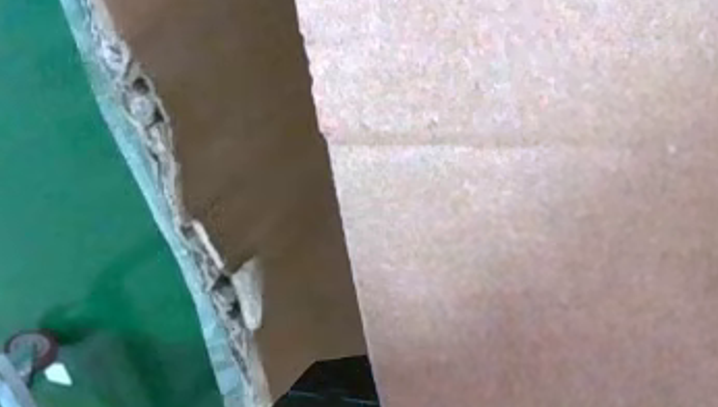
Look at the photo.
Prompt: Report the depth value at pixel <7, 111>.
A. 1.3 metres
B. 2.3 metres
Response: A

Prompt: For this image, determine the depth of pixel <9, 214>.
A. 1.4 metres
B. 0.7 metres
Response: A

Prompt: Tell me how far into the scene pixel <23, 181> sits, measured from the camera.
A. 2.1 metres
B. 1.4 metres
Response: B

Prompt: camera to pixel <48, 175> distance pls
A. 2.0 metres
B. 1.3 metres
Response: B

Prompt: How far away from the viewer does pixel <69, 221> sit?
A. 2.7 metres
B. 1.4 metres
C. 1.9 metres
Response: B

